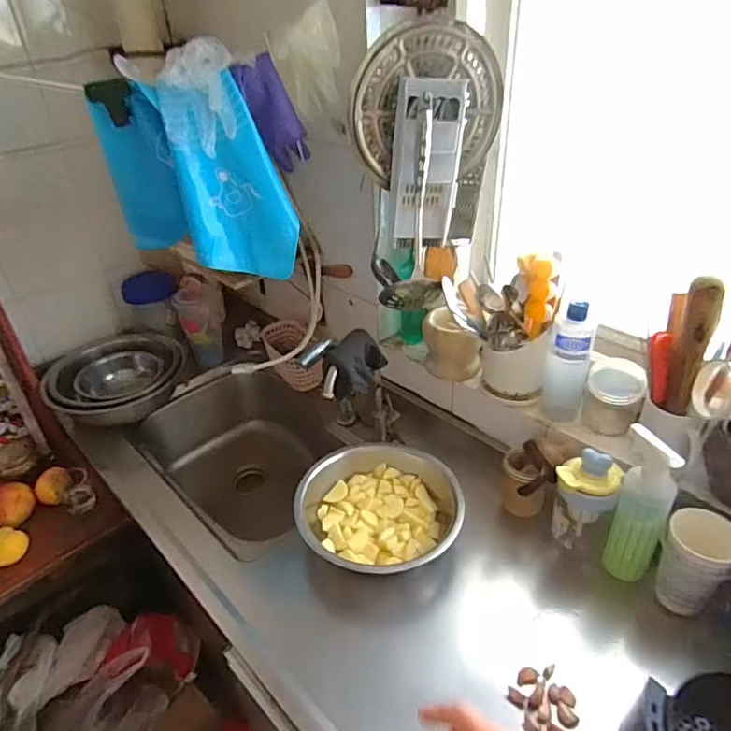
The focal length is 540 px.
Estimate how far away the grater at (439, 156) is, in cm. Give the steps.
Opposite edges: (438, 78), (423, 239)
True size ≈ 24.9 cm
Apparent size = √((438 − 423)² + (239 − 78)²) = 162 px
Distance = focal length × true size ÷ apparent size = 540 × 24.9 ÷ 162 = 83.0 cm
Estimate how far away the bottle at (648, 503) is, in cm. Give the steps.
Opposite edges: (655, 435), (623, 581)
True size ≈ 20.8 cm
Apparent size = √((655 − 623)² + (581 − 435)²) = 149 px
Distance = focal length × true size ÷ apparent size = 540 × 20.8 ÷ 149 = 75.4 cm
